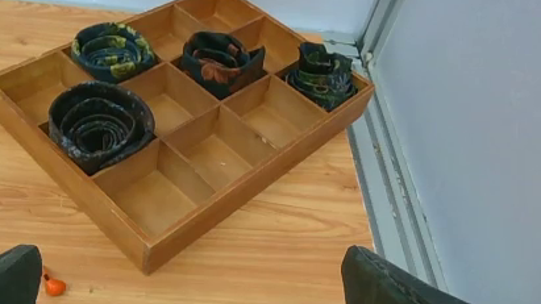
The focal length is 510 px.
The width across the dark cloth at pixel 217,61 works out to 8.2 cm.
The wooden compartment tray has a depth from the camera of 55.4 cm.
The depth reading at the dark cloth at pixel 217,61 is 58.5 cm.
